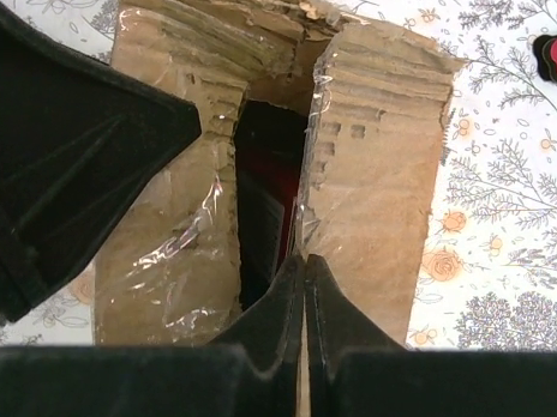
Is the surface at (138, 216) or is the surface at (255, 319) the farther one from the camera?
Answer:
surface at (138, 216)
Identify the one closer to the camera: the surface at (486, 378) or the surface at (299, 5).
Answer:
surface at (486, 378)
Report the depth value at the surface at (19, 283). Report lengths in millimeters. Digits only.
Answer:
110
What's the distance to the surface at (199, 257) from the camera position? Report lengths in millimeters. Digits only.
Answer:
166
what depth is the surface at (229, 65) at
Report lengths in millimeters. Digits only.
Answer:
164
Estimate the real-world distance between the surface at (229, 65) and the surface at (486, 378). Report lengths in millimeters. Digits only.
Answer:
149
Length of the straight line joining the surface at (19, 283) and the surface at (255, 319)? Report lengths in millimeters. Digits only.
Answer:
56
